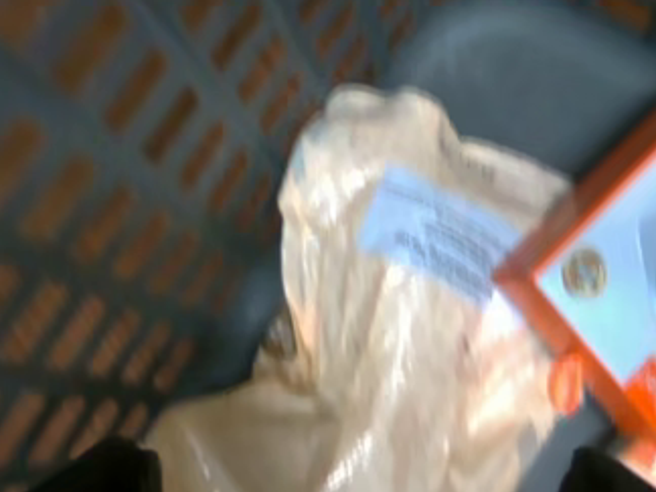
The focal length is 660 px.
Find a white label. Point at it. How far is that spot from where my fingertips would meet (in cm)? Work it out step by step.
Where the fingertips would meet: at (349, 476), depth ≈ 9.5 cm
White label: at (444, 237), depth ≈ 24.0 cm
Ahead = object depth − fingertip depth = 24.0 − 9.5 = 14.5 cm
Right of the fingertips ≈ 3.3 cm
Down from the fingertips ≈ -3.6 cm
Straight-line distance = √(ahead² + right² + down²) = √(14.5² + 3.3² + (-3.6)²) = 15.3 cm
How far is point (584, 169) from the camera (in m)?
0.293
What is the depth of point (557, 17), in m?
0.307
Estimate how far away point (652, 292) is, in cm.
21.6
